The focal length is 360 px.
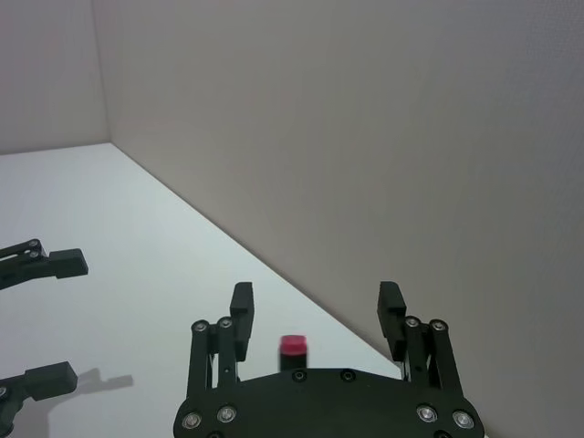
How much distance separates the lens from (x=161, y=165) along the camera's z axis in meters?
0.648

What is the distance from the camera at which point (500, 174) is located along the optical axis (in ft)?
0.789

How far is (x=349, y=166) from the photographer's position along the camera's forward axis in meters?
0.334

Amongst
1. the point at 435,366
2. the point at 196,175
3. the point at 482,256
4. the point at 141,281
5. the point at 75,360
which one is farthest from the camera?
the point at 196,175

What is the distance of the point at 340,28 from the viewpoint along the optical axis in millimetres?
302

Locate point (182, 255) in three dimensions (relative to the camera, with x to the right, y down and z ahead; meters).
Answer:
(-0.146, 0.047, 0.471)

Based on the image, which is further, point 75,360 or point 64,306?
point 64,306

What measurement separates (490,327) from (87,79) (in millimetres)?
847

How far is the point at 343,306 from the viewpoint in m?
0.390

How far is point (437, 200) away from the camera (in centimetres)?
27.8

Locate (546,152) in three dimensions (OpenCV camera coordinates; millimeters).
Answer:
(155, -41, 218)

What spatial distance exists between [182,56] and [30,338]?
0.391 meters

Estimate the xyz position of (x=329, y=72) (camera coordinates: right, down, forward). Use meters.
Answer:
(0.033, -0.132, 0.323)

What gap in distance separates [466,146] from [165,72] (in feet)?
1.538

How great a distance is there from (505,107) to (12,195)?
673 mm

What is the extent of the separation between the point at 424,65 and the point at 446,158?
6.9cm

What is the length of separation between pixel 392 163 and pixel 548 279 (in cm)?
13.8

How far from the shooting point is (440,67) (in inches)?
9.88

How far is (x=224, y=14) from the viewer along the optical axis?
0.410 metres

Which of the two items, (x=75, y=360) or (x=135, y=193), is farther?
(x=135, y=193)

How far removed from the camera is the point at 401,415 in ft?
0.336

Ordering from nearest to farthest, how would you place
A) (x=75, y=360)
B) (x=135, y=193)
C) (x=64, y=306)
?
(x=75, y=360)
(x=64, y=306)
(x=135, y=193)
